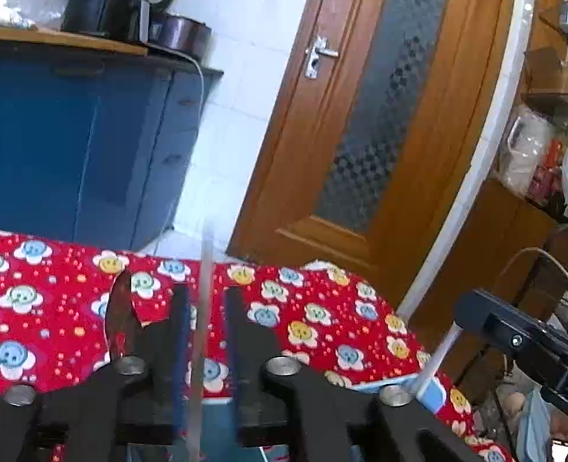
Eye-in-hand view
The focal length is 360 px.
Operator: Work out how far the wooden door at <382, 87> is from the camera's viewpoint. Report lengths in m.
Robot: 1.343m
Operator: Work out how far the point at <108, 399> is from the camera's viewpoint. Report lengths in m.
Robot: 0.061m
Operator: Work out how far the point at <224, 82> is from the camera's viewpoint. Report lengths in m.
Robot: 1.432m
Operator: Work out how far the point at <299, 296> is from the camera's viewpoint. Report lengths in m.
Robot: 0.446m
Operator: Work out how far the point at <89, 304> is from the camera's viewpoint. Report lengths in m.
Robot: 0.292m
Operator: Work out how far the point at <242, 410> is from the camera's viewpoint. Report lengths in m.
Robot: 0.069m
